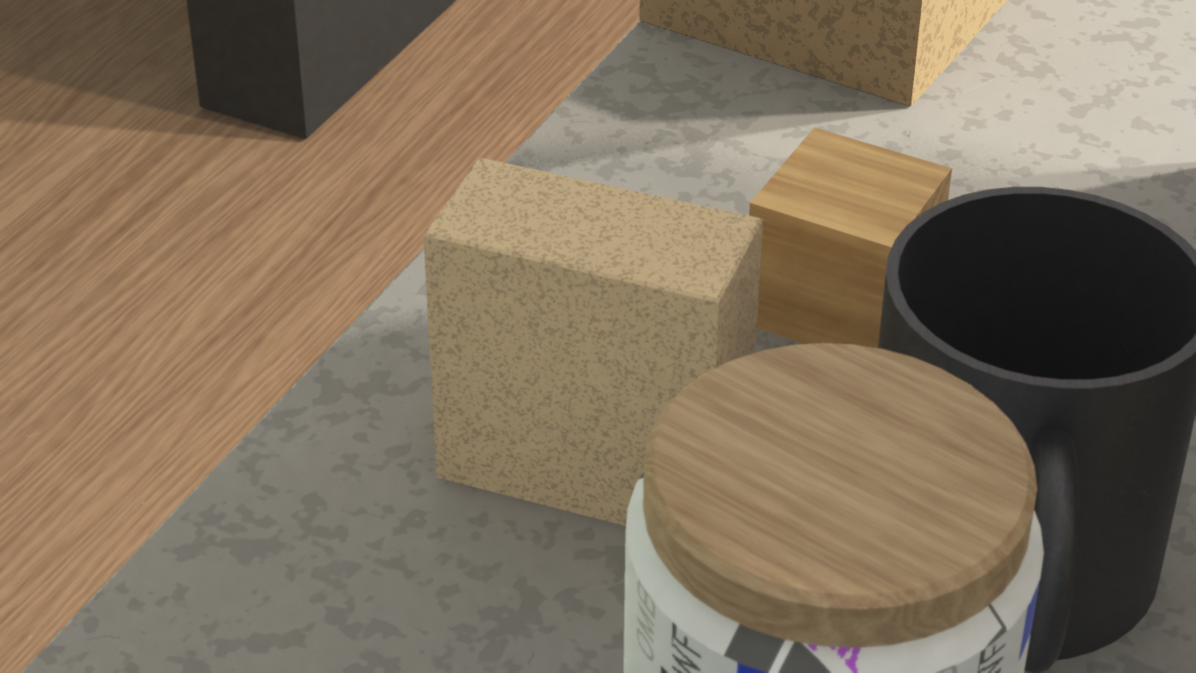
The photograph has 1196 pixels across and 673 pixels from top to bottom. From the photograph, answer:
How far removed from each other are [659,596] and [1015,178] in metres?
0.329

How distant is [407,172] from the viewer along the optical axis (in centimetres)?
185.8

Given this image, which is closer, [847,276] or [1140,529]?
[1140,529]

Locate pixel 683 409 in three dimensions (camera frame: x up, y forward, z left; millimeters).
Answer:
(-16, 497, -18)

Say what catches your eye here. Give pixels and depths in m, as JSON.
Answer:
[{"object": "block", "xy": [836, 235], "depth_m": 0.667}, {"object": "mug", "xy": [1065, 322], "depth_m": 0.622}]

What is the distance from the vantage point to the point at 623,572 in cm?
62.1

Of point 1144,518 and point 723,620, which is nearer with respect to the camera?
point 723,620

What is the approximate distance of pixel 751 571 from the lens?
0.459 metres

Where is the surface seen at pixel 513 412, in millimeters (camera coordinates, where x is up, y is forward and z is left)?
(-21, 623, 23)

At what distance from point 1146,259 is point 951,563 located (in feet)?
0.539

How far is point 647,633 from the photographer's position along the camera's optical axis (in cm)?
48.9

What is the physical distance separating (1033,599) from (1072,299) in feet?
0.497

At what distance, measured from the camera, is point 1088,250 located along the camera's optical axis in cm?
60.5

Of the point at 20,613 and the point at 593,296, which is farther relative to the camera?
the point at 20,613

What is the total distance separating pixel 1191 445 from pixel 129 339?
45.32 inches

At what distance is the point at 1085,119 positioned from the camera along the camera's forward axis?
2.599 feet

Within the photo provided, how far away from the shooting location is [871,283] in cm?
67.0

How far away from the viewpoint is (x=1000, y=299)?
620mm
